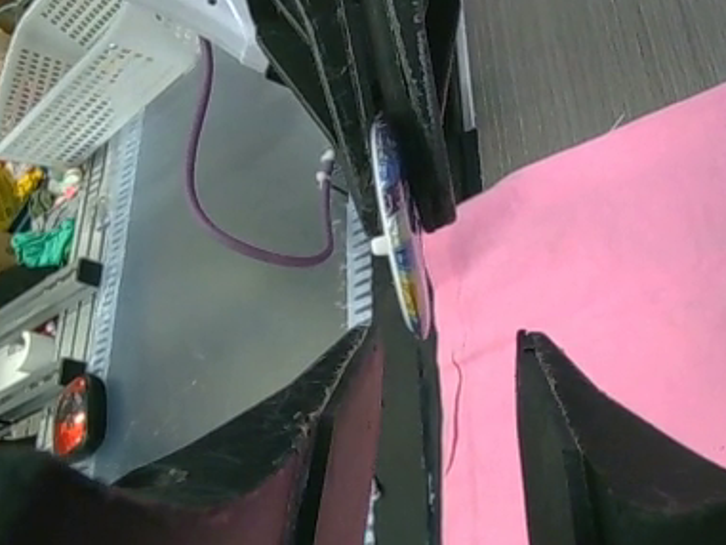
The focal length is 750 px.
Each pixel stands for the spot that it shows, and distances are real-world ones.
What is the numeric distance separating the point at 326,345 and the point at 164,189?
35.2cm

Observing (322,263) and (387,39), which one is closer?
(387,39)

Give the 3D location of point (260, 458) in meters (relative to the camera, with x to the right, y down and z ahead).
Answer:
(-0.011, 0.020, 0.083)

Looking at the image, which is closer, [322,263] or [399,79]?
[399,79]

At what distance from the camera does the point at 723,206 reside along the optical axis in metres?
0.381

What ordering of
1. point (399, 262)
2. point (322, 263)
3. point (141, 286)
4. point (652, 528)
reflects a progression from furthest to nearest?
point (141, 286), point (322, 263), point (399, 262), point (652, 528)

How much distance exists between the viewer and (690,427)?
0.359 meters

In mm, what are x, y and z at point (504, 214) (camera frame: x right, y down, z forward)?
(94, -39, 486)

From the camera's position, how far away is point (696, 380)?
364 mm

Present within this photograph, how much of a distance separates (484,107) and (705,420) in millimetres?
276

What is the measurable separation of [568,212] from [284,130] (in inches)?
13.25

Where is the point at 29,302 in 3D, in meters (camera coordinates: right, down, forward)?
(-0.384, 0.034, 0.921)

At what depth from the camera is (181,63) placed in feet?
2.856

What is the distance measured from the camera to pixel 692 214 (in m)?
0.392

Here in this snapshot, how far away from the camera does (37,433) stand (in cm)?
85.9

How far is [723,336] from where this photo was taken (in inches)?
14.17

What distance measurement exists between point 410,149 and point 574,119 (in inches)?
14.07

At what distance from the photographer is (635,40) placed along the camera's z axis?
1.496 feet

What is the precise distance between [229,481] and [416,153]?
88 millimetres

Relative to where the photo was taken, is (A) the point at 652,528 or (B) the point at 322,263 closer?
(A) the point at 652,528

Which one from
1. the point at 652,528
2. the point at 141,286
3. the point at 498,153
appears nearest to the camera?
the point at 652,528

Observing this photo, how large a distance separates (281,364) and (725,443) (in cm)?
35.3

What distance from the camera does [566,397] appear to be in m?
0.102
